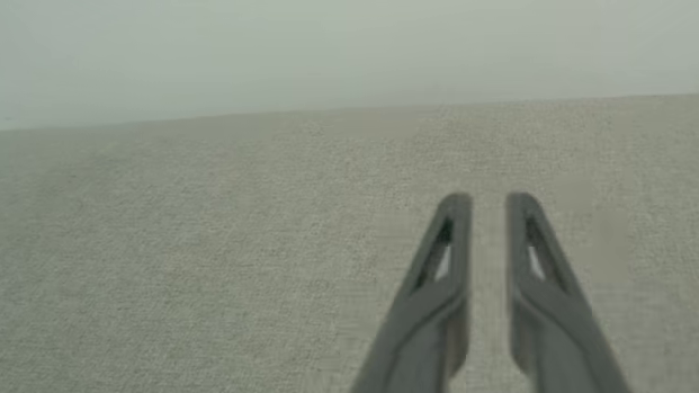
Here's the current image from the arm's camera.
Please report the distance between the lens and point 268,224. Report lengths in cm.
Approximately 39.3 cm.
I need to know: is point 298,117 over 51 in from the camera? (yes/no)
No.
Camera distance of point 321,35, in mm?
It's about 699 mm away.
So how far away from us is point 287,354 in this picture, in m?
Close to 0.297 m.
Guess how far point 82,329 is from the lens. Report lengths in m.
0.351 m, roughly.
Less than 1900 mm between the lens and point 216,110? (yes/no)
Yes.
